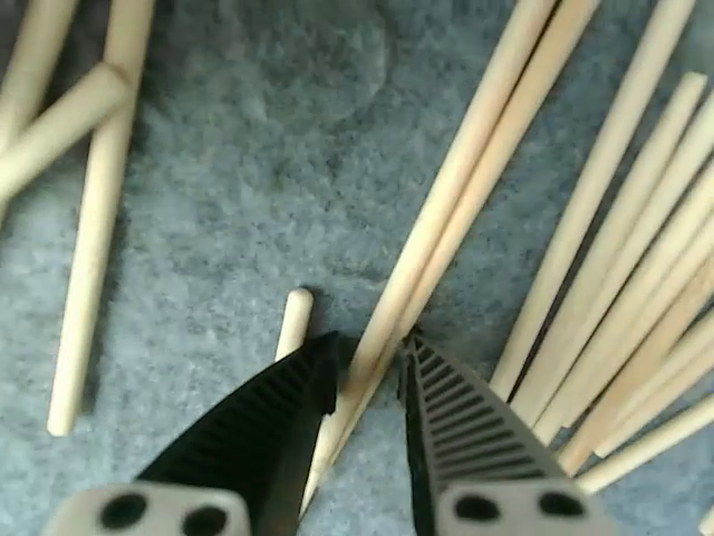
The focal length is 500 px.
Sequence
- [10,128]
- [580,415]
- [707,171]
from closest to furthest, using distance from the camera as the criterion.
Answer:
[10,128], [707,171], [580,415]

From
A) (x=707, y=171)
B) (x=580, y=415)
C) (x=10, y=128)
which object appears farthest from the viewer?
(x=580, y=415)

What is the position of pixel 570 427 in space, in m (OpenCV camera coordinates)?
(0.057, 0.043, 0.135)

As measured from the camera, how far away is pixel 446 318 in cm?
11.4

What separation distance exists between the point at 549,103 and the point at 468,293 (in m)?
0.042

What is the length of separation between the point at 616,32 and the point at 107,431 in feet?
0.446

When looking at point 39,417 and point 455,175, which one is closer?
point 455,175

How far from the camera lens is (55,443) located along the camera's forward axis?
0.122m

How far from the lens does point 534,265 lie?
0.358 feet

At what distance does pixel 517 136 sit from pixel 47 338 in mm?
104

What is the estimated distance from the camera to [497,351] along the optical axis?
120 millimetres

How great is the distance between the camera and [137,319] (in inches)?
4.20

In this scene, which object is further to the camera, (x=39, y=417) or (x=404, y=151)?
(x=39, y=417)

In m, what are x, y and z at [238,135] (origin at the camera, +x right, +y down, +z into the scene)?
(-0.021, -0.023, 0.089)

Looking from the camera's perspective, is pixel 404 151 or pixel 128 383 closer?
pixel 404 151

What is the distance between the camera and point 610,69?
0.089 m

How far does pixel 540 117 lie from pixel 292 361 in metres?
0.069

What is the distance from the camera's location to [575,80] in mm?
90

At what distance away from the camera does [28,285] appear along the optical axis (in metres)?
0.100

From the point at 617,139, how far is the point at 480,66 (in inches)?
1.16

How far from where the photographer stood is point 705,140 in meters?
0.094

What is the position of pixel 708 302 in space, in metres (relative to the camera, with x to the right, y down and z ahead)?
(0.083, 0.008, 0.119)

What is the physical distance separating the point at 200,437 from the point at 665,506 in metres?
0.148
